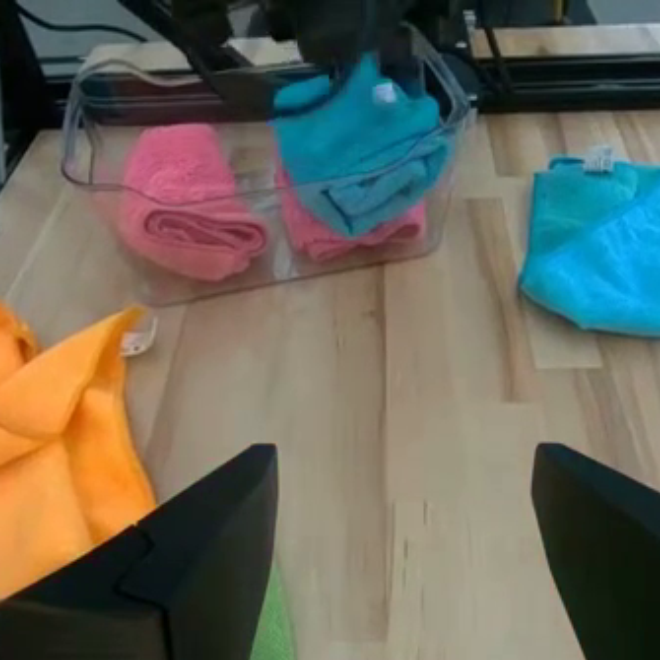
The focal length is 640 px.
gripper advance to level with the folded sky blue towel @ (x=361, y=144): 35.2 centimeters
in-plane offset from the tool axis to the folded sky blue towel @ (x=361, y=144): left 0.9 centimeters / up 4.0 centimeters
